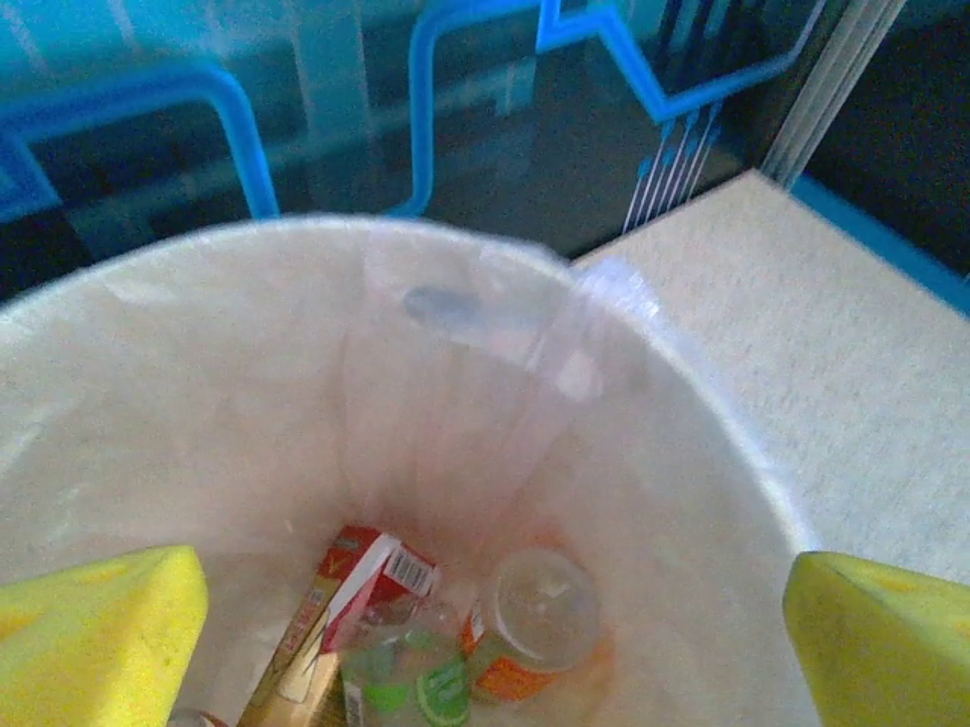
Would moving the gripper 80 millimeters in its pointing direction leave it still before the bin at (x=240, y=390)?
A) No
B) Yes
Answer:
B
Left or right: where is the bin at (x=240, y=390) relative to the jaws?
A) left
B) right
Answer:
A
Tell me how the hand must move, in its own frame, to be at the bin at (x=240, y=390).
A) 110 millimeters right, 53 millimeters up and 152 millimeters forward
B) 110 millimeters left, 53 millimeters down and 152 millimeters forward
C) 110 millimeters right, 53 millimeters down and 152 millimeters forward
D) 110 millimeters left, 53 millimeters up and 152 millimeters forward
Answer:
B
